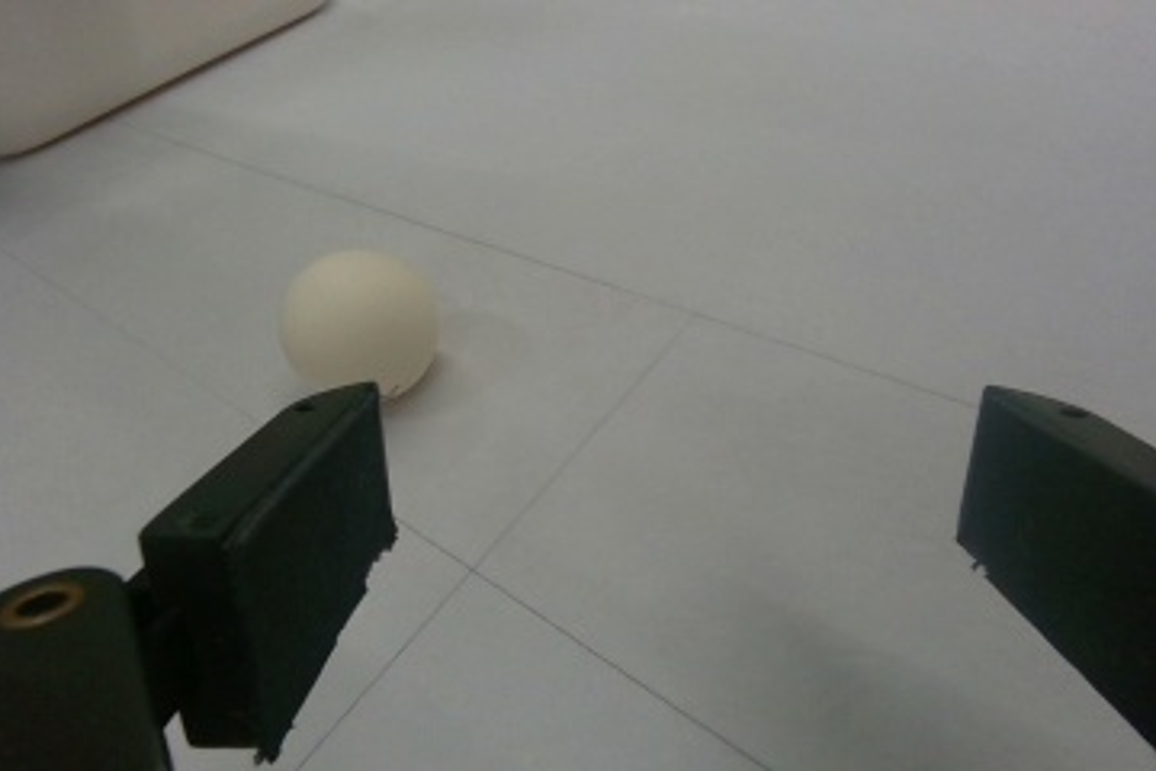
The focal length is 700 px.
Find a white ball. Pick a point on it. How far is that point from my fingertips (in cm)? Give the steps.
Where the fingertips would meet: at (664, 425), depth: about 11.2 cm
White ball: at (358, 316), depth: about 16.8 cm
Forward = object depth - fingertip depth = 16.8 - 11.2 = 5.6 cm
Right of the fingertips: about -6.9 cm
Down from the fingertips: about -2.3 cm
Distance = sqrt(forward^2 + right^2 + down^2) = sqrt(5.6^2 + (-6.9)^2 + (-2.3)^2) = 9.2 cm
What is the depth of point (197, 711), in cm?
6.5
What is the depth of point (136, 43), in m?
0.370
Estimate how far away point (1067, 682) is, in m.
0.118
